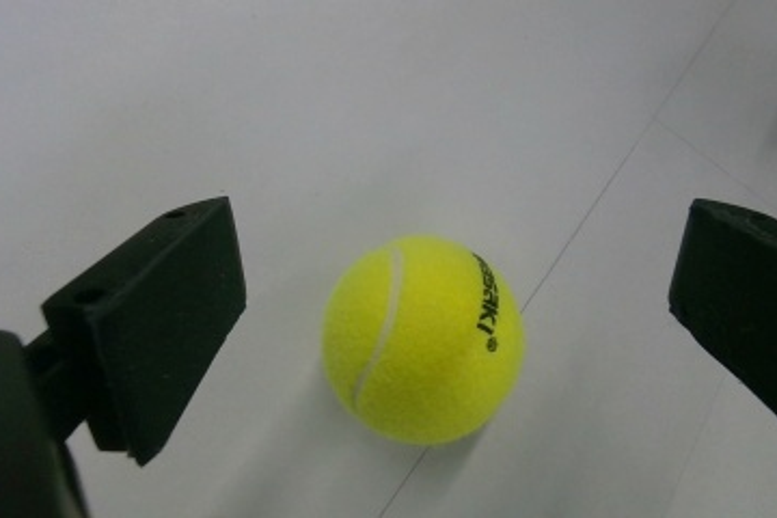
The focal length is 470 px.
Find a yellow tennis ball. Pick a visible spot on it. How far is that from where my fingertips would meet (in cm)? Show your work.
Where the fingertips would meet: pixel (448, 238), depth ≈ 10.8 cm
Yellow tennis ball: pixel (421, 333), depth ≈ 12.5 cm
Ahead = object depth − fingertip depth = 12.5 − 10.8 = 1.7 cm
Right of the fingertips ≈ -0.6 cm
Down from the fingertips ≈ 2.4 cm
Distance = √(ahead² + right² + down²) = √(1.7² + (-0.6)² + 2.4²) = 3.0 cm
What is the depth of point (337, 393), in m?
0.144
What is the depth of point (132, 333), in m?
0.063
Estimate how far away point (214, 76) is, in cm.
21.2
